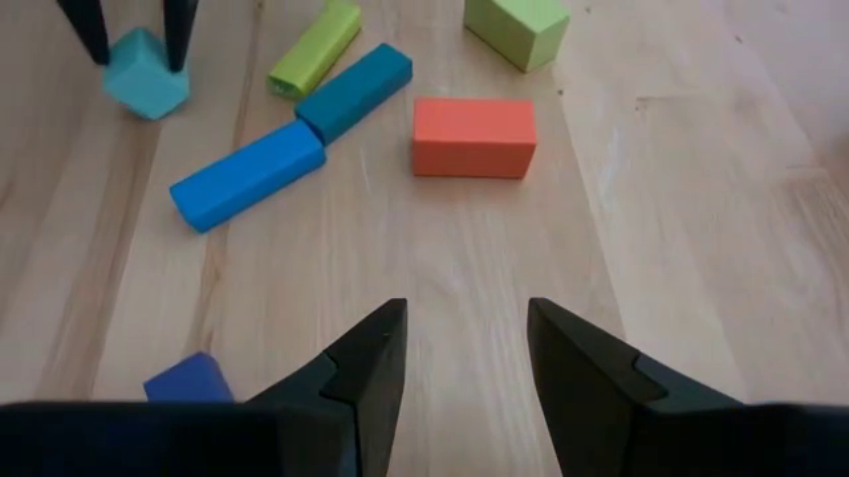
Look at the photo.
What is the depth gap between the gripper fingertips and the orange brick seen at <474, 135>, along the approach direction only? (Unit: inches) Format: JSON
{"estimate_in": 4.7}
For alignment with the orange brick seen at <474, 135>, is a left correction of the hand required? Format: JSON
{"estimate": false}
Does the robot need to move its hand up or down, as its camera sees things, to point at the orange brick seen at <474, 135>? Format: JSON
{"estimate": "up"}
